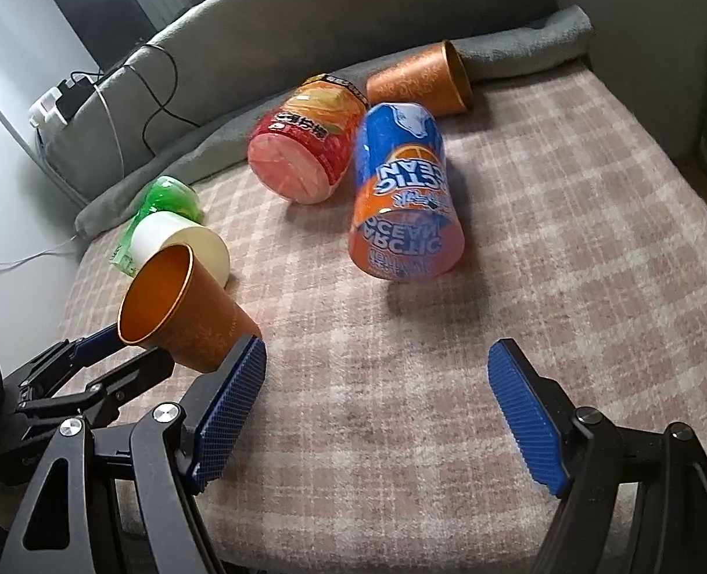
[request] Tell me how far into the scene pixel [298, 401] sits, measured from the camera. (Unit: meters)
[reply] about 0.214 m
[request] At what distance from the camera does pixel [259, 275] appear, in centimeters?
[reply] about 29.4 cm
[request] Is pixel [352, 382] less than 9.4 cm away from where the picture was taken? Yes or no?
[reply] no
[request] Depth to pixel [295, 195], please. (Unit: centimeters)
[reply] about 30.5 cm
